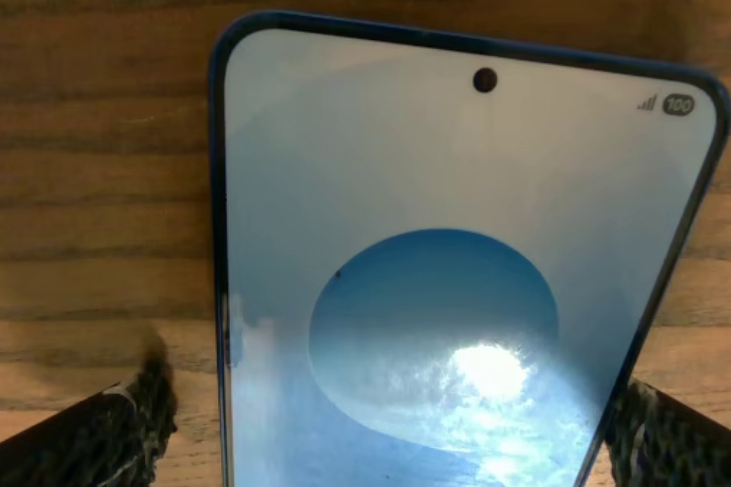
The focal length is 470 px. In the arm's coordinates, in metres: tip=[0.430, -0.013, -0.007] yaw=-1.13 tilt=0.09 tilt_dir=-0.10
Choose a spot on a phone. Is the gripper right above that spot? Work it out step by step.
Phone: pixel (463, 175)
Spot straight below the gripper: (387, 406)
Offset right in the image ≈ 0.011 m
Offset up in the image ≈ 0.050 m
Image right, in the arm's axes = (cos(yaw), sin(yaw)) = (cos(-1.13), sin(-1.13)) = (0.427, -0.904)
Image up, in the arm's axes = (-sin(yaw), cos(yaw)) = (0.904, 0.427)
Move = offset right × image right + offset up × image up = 0.011 × (0.427, -0.904) + 0.050 × (0.904, 0.427) = (0.050, 0.011) m
Target = tip + move = (0.430, -0.013) + (0.050, 0.011) = (0.480, -0.002) m
Length of the move = √(0.050² + 0.011²) = 0.051 m
Lined up (within 0.02 m)? 0.051 ≥ 0.02, so no
